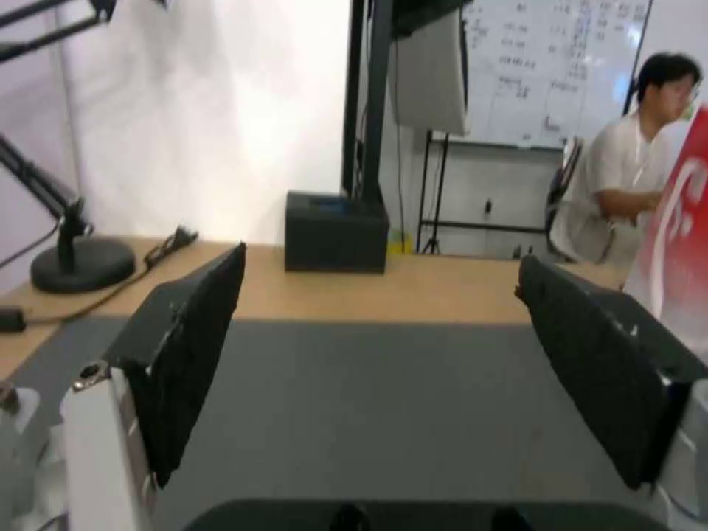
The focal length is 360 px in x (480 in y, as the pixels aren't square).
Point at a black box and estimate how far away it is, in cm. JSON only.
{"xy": [335, 233], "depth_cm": 68.4}
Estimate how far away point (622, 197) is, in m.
1.820
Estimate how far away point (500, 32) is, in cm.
264.1
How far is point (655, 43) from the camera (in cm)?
274.3
